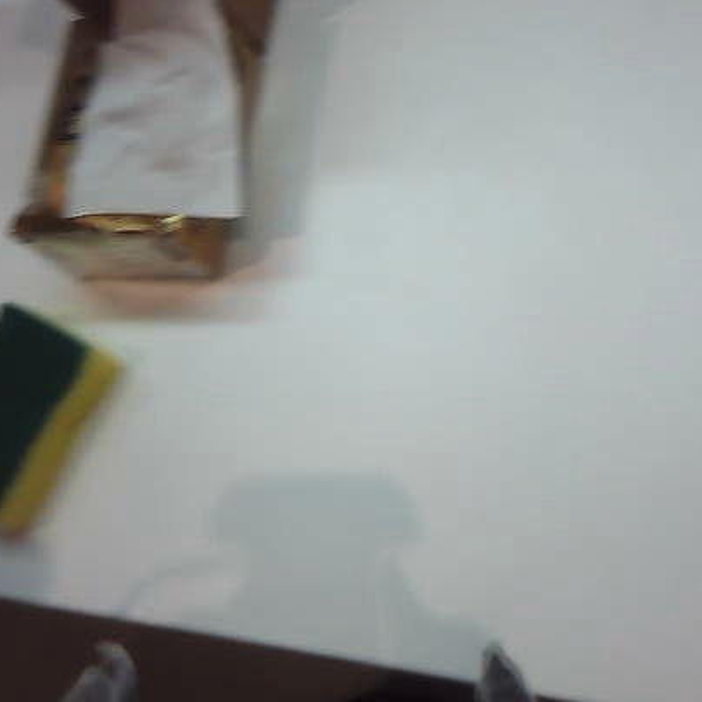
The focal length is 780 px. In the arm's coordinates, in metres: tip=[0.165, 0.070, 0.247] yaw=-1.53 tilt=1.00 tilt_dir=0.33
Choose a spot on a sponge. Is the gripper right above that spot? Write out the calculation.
Sponge: at (9, 414)
Spot straight below the gripper: (615, 675)
Gap right in the picture ≈ -0.287 m
Gap up in the picture ≈ 0.119 m
Picture right, in the arm's axes = (cos(yaw), sin(yaw)) = (cos(-1.53), sin(-1.53)) = (0.041, -0.999)
Picture up, in the arm's axes = (-sin(yaw), cos(yaw)) = (0.999, 0.041)
Move = gap right × picture right + gap up × picture up = -0.287 × (0.041, -0.999) + 0.119 × (0.999, 0.041) = (0.107, 0.292) m
Target = tip + move = (0.165, 0.070) + (0.107, 0.292) = (0.272, 0.362) m
Distance to move = √(0.107² + 0.292²) = 0.311 m
Lined up (within 0.02 m)? 0.311 ≥ 0.02, so no
